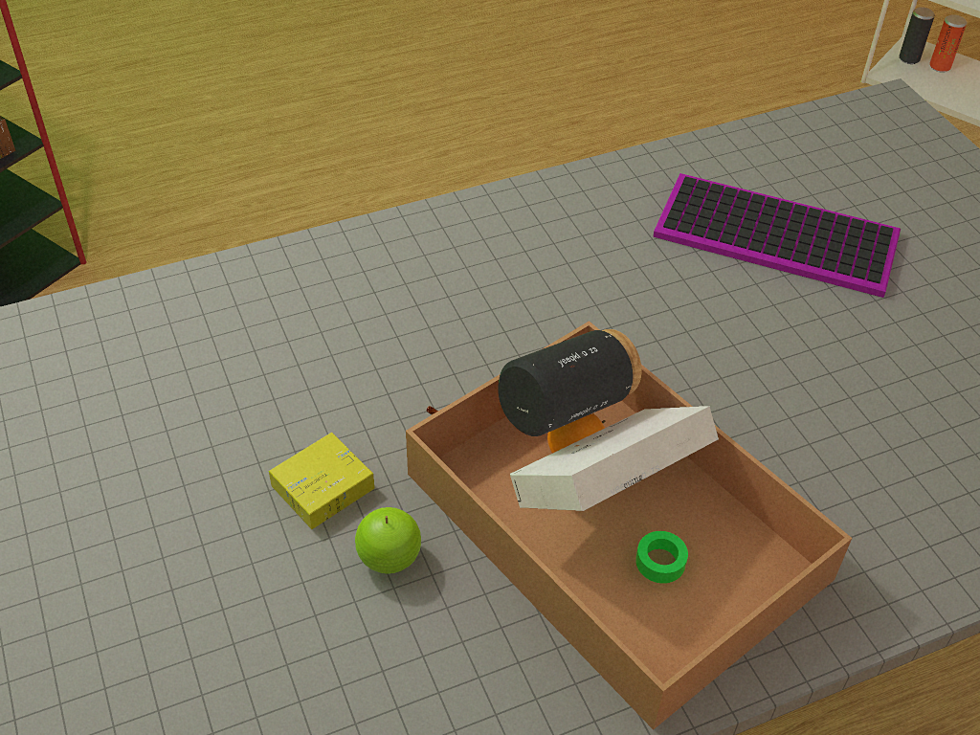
Looking through the camera, the point at (606, 543) is about 1.25 meters away.
The distance separating the point at (518, 346) and the box near (613, 458) is roughly 0.32 meters.
From where the picture was taken, the box near (613, 458) is about 1.16 meters away.
Looking at the keyboard near (779, 234) and the jar near (568, 381), the one further back is the keyboard.
In camera coordinates, the point at (744, 565) has a depth of 1.24 meters.
The actual distance between the keyboard near (779, 234) and the jar near (568, 381) is close to 0.50 meters.
The distance from the camera to the point at (653, 204) is 1.63 meters.
The point at (434, 45) and the point at (744, 565) are 2.14 meters apart.
